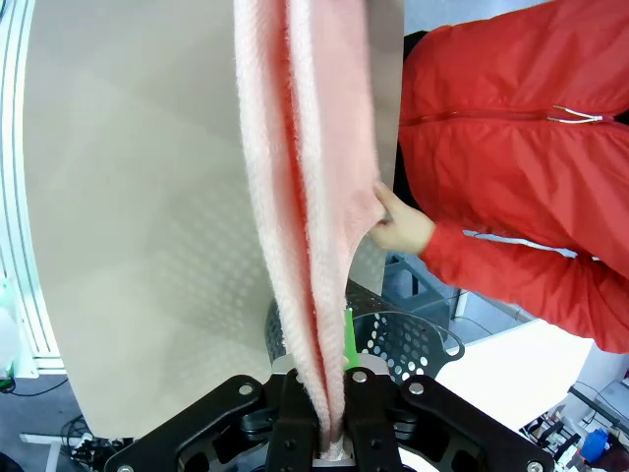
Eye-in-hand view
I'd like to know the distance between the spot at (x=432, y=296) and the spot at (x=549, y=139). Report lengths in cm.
Approximately 121.9cm.

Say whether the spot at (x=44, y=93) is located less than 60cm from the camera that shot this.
Yes.

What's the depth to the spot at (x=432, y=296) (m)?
Approximately 1.480m.

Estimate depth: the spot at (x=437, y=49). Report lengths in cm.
Approximately 49.8cm.

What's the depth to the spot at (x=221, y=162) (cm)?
Approximately 49.6cm.

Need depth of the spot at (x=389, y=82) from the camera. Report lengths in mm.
Approximately 547mm.

